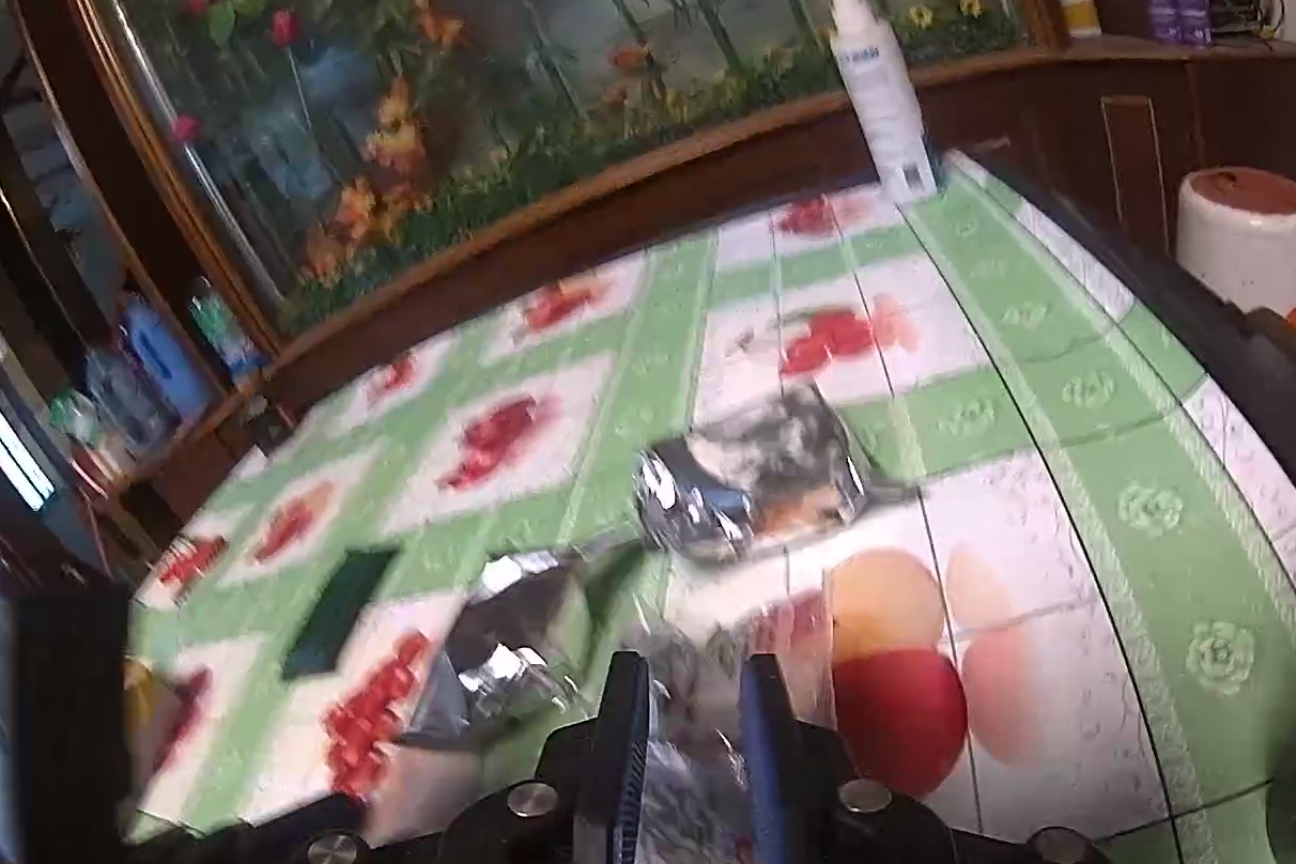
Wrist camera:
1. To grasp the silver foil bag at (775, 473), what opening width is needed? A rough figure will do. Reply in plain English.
8cm or so.
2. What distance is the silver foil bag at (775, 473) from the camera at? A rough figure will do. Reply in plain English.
Somewhere near 22cm.
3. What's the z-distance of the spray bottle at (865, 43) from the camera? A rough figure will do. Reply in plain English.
Depth: 34cm.
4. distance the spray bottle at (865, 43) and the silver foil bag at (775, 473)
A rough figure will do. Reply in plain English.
About 33cm.
